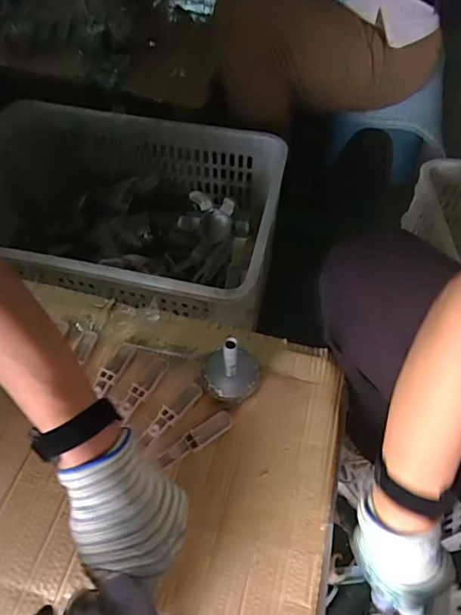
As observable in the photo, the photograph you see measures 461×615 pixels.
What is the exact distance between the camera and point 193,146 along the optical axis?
840 mm

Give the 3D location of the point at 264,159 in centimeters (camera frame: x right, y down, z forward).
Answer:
(6.1, -27.1, 83.4)

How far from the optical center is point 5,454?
0.487m

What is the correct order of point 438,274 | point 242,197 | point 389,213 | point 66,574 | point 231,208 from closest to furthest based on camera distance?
point 66,574 < point 438,274 < point 231,208 < point 242,197 < point 389,213

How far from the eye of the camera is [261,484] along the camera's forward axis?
0.471 meters

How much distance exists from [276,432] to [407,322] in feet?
0.596

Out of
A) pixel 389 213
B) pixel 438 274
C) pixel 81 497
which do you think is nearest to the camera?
pixel 81 497

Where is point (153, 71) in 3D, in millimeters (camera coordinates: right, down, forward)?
(-211, -651, 1261)

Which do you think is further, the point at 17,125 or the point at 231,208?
the point at 17,125

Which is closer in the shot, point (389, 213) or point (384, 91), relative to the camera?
point (384, 91)

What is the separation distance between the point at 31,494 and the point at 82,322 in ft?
0.672

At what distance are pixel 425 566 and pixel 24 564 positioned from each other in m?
0.363

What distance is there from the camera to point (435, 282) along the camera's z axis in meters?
0.474

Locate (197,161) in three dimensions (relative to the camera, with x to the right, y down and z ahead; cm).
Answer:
(-6.3, -27.9, 87.2)

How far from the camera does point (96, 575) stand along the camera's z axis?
352 millimetres

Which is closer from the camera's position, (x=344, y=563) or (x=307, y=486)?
(x=307, y=486)

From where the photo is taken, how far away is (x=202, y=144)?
2.740 feet

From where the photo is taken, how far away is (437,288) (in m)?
0.472

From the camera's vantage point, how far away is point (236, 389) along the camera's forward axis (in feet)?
1.582

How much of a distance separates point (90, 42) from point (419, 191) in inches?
28.18

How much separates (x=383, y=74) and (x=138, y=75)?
28.49 inches

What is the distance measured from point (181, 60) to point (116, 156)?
423mm

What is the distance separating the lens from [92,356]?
556 millimetres
